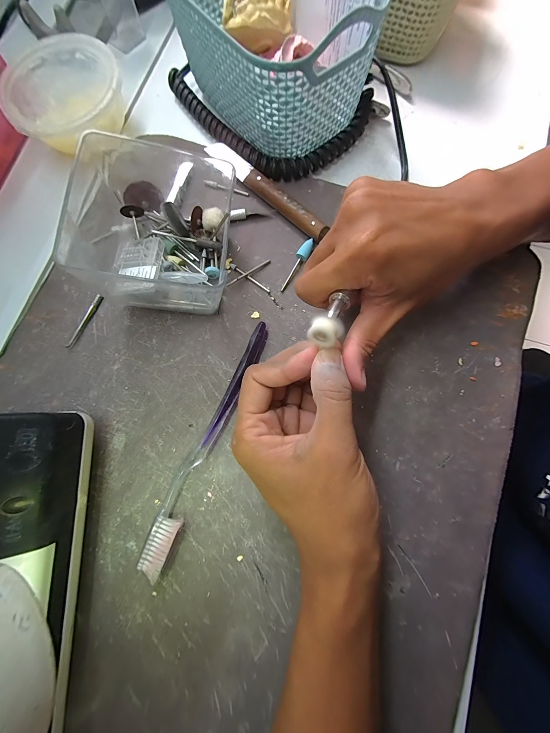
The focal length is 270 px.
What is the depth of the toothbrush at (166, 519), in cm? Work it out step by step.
Opposite edges: (262, 322), (145, 576)
True span parallel to the image plane ≈ 20.4 cm
Span in pixels = √((262 - 145)² + (576 - 322)²) = 280 px
Distance = focal length × true span / span in pixels = 270 × 20.4 / 280 = 19.7 cm
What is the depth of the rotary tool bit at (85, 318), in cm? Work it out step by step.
Opposite edges: (101, 295), (69, 348)
True span parallel to the image plane ≈ 5.1 cm
Span in pixels = √((101 - 69)² + (348 - 295)²) = 62 px
Distance = focal length × true span / span in pixels = 270 × 5.1 / 62 = 22.2 cm
